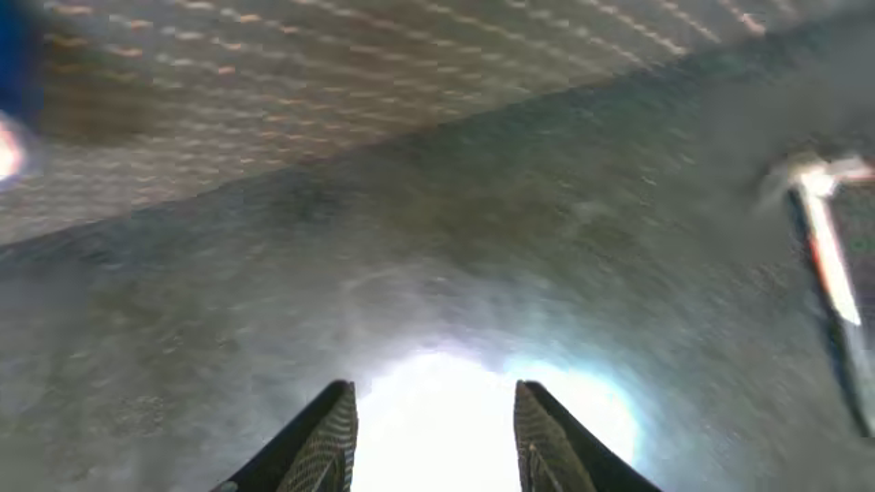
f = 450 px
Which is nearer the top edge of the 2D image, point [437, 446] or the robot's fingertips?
The robot's fingertips are closer to the top edge than point [437, 446].

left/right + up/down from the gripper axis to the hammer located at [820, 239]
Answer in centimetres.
Move 24.1 centimetres to the right and 5.4 centimetres down.

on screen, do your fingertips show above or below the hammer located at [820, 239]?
In the picture, the fingertips are below the hammer located at [820, 239].

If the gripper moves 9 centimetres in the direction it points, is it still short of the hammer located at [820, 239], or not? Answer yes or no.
Yes.

